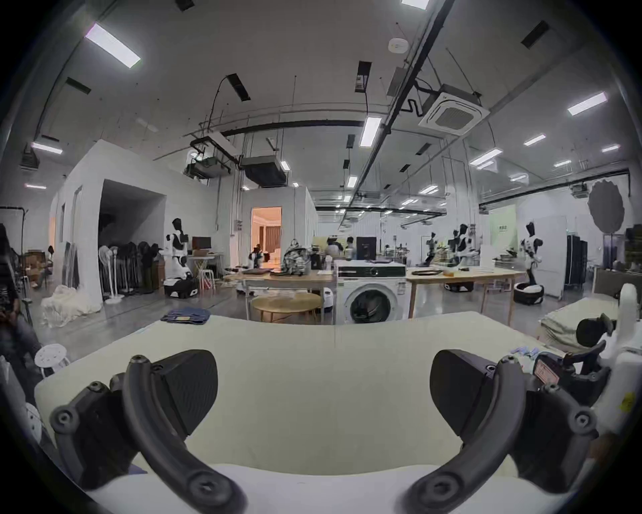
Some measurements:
depth to the spot at pixel (x=284, y=138) (feet): 21.1
depth at the spot at pixel (x=174, y=186) (feet): 12.8
viewer distance to the spot at pixel (x=327, y=195) (feet): 30.0
